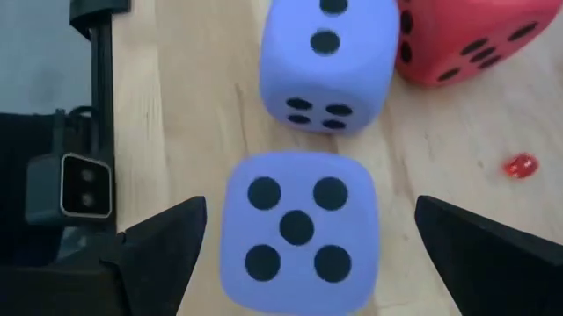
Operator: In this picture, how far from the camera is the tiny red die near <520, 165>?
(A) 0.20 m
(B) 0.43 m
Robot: (A) 0.20 m
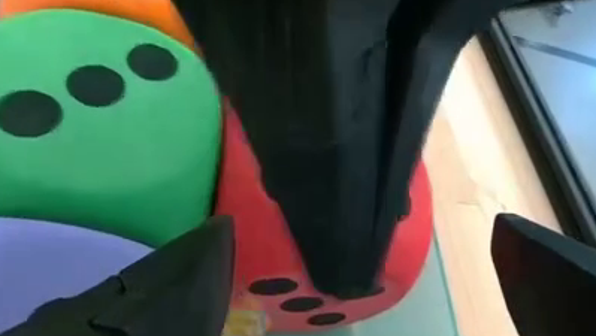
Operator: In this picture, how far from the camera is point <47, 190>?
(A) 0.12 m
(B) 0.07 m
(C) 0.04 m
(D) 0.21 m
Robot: (A) 0.12 m
